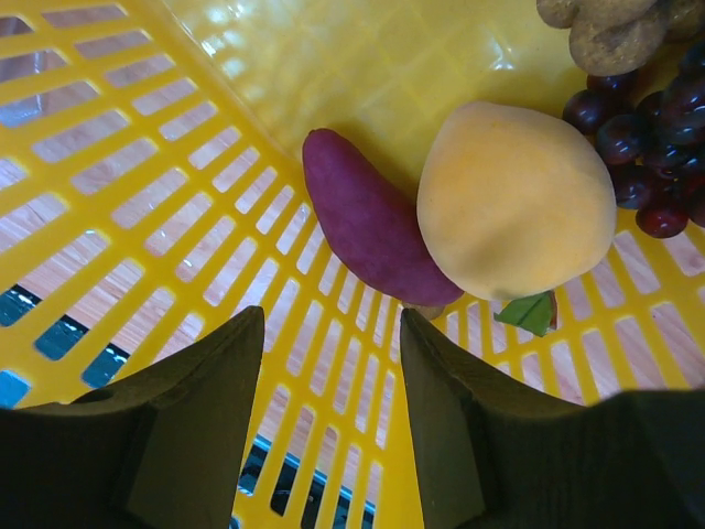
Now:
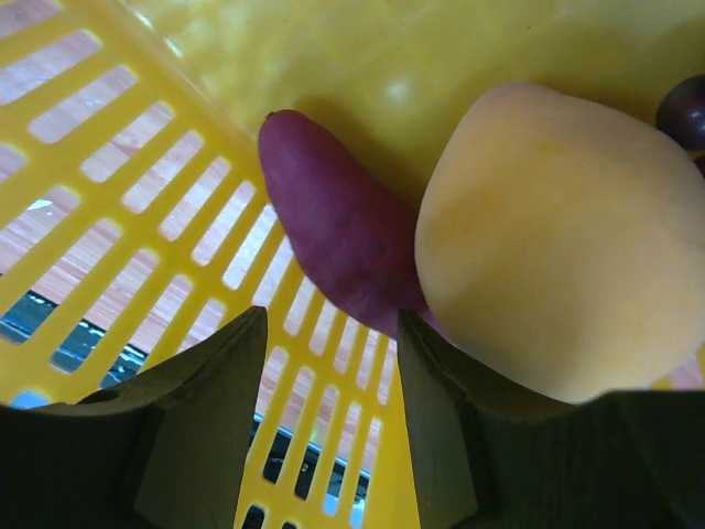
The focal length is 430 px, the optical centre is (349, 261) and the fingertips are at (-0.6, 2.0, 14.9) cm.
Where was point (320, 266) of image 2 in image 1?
[347, 237]
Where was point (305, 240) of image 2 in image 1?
[336, 218]
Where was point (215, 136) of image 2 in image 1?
[268, 151]
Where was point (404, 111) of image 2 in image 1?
[403, 131]
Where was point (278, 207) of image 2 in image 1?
[315, 196]
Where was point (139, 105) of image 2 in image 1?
[217, 128]
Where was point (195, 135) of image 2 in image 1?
[254, 149]
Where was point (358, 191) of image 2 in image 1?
[374, 181]
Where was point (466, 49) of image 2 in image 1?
[442, 86]
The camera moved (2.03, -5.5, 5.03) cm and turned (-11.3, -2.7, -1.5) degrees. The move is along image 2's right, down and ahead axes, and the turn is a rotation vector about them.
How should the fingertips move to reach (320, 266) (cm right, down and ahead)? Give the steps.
In image 1: (347, 237)
Lens distortion: small
Without the rotation = (347, 237) rotated by (11.3, 2.7, 1.5) degrees = (369, 150)
Shift in y = 150 - 266 = -116 px
Pixels from centre = 150 - 261 = -111 px
Depth = (focal length · move down - pixels from centre · move ahead) / shift = (430 · (-5.5) - (-111) · 5.03) / (-116) = (-2365 - (-558.33)) / (-116) = -1806.67 / (-116) = 15.6 cm
Right of the camera = (x - centre x) · depth / focal length = (320 - 349) · 15.6 / 430 = -1.1 cm
Down from the camera = (y - centre y) · depth / focal length = (266 - 261) · 15.6 / 430 = 0.2 cm
From the fingertips = (right, down, depth) - fingertips = (-1.1, 0.2, 15.6) - (-0.6, 2.0, 14.9) = (-0.5, -1.8, 0.7) cm
Would the fingertips close on that exact spot? no
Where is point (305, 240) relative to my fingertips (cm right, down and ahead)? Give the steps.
In image 1: (336, 218)
Lens distortion: small
Without the rotation = (336, 218) rotated by (11.3, 2.7, 1.5) degrees = (359, 129)
Shift in y = 129 - 240 = -111 px
Pixels from centre = 129 - 261 = -132 px
Depth = (focal length · move down - pixels from centre · move ahead) / shift = (430 · (-5.5) - (-132) · 5.03) / (-111) = (-2365 - (-663.96)) / (-111) = -1701.04 / (-111) = 15.3 cm
Right of the camera = (x - centre x) · depth / focal length = (305 - 349) · 15.3 / 430 = -1.6 cm
Down from the camera = (y - centre y) · depth / focal length = (240 - 261) · 15.3 / 430 = -0.7 cm
From the fingertips = (right, down, depth) - fingertips = (-1.6, -0.7, 15.3) - (-0.6, 2.0, 14.9) = (-1.0, -2.7, 0.4) cm
Would the fingertips close on that exact spot? no
